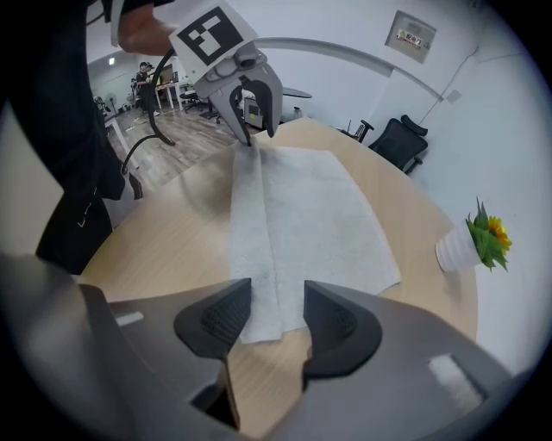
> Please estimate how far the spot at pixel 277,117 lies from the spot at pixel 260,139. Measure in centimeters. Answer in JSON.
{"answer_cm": 10.1}
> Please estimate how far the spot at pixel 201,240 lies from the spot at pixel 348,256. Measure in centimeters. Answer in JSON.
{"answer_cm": 18.2}
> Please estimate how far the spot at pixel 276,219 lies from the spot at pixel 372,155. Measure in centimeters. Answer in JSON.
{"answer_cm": 41.8}
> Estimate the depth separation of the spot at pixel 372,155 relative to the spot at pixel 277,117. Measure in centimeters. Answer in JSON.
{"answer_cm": 17.4}
